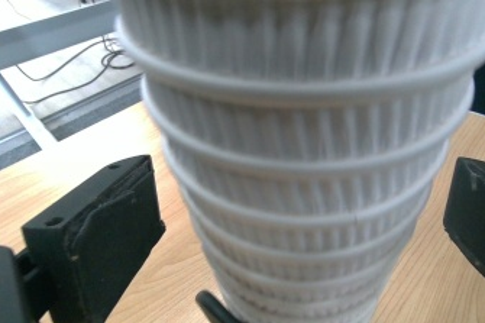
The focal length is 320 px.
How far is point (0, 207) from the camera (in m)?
0.34
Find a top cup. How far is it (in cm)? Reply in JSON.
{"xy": [274, 39], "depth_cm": 3.9}
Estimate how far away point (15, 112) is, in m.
1.44
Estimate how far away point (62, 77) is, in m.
1.78
